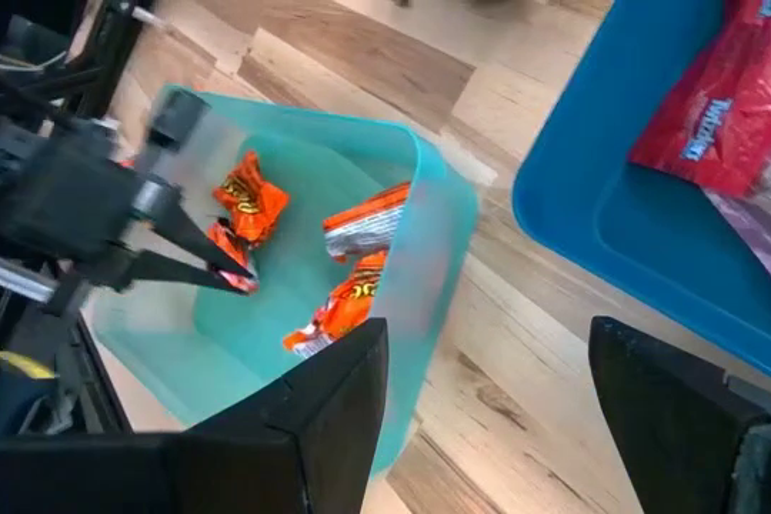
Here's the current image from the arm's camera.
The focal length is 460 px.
Q1. Pick the blue bin near (611, 213) as your reference: is the orange-wrapped candy near (250, 197) to the left or to the right in the frame?
A1. left

Q2. If the translucent teal bin near (193, 336) were picked up and set down at the blue bin near (611, 213), which way would it have moved across the image: left or right?
A2. right

Q3. What is the depth of the blue bin near (611, 213) relative to the translucent teal bin near (193, 336), as seen from the camera: closer or farther?
A3. closer

Q4. The blue bin near (611, 213) is fixed in place. Closer to the camera or farther from it: which way does the orange-wrapped candy near (250, 197) have to go to reach it?
A4. closer

Q5. In screen terms, is the blue bin near (611, 213) up or down from the translucent teal bin near (193, 336)?
A5. up

